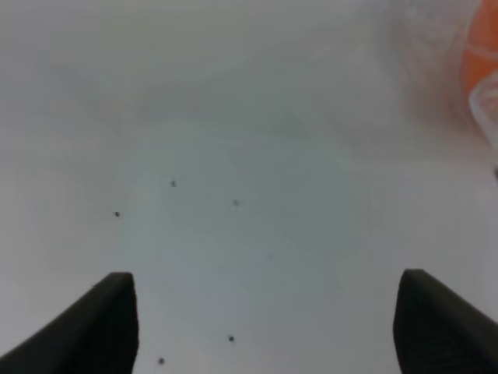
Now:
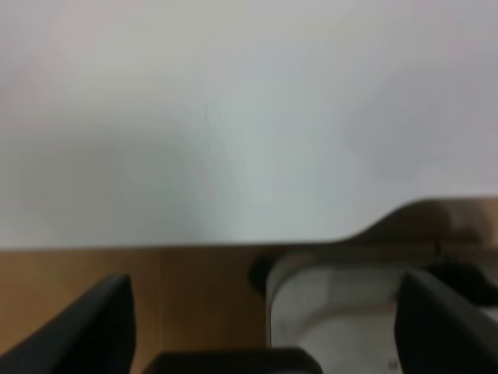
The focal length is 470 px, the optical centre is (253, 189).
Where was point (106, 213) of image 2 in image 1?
out of view
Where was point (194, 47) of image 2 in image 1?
out of view
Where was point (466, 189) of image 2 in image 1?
out of view
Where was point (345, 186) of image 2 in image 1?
out of view
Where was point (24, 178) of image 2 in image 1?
out of view
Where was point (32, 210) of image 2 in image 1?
out of view
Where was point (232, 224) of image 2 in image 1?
out of view
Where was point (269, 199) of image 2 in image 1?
out of view
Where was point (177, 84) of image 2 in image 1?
out of view
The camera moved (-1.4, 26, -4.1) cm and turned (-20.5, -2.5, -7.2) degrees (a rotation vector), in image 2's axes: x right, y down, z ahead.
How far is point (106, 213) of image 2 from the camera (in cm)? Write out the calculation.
In image 1: out of view, so can't triangulate
Depth by eye ≈ 26.7 cm
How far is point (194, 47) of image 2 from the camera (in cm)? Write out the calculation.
In image 1: out of view, so can't triangulate
Depth by eye ≈ 26.5 cm
